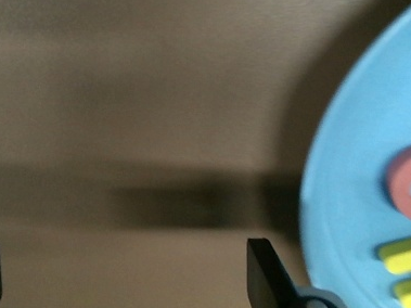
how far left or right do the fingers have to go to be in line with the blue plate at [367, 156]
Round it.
right: 4 inches
